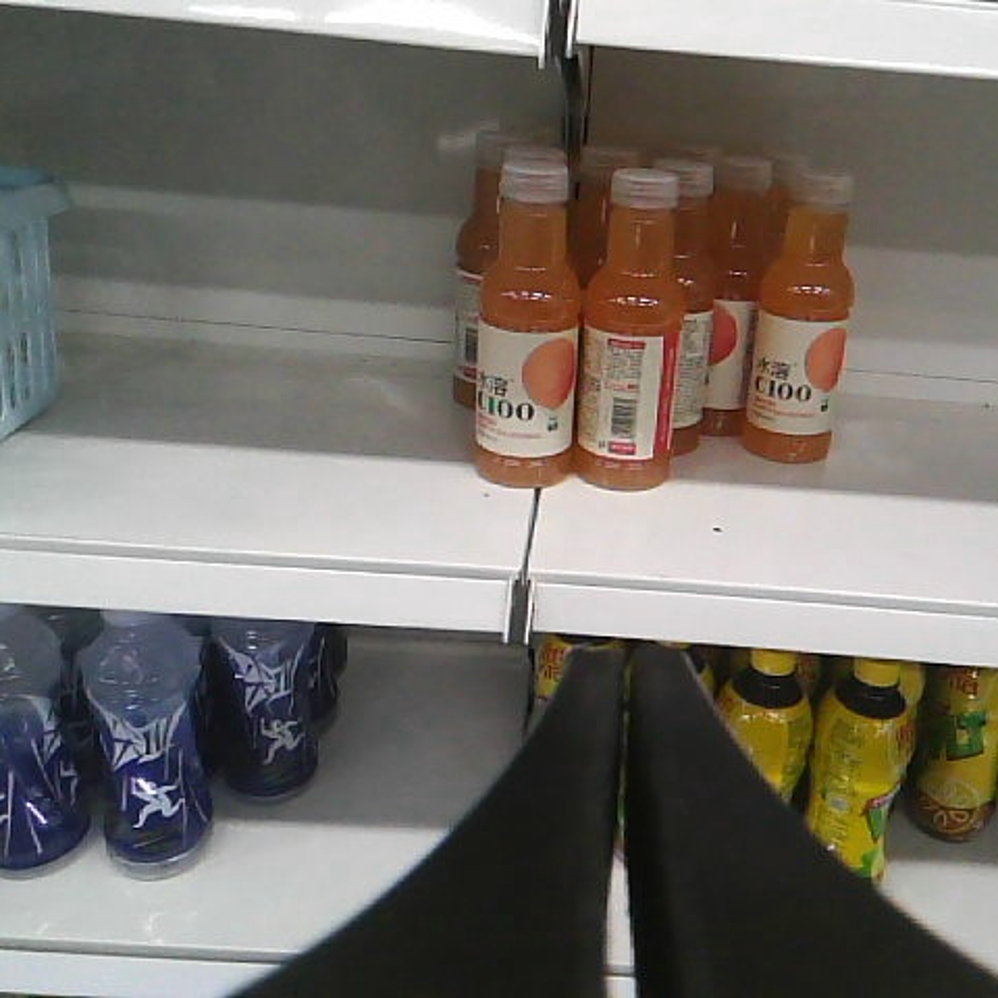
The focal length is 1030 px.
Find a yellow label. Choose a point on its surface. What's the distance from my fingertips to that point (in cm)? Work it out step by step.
Where the fingertips would meet: at (628, 723), depth ≈ 12.0 cm
Yellow label: at (859, 764), depth ≈ 68.3 cm
Forward = object depth − fingertip depth = 68.3 − 12.0 = 56.3 cm
Right of the fingertips ≈ 15.3 cm
Down from the fingertips ≈ 16.7 cm
Total distance = √(forward² + right² + down²) = √(56.3² + 15.3² + 16.7²) = 60.7 cm
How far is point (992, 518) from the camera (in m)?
0.67
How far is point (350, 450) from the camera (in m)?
0.68
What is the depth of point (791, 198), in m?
0.68
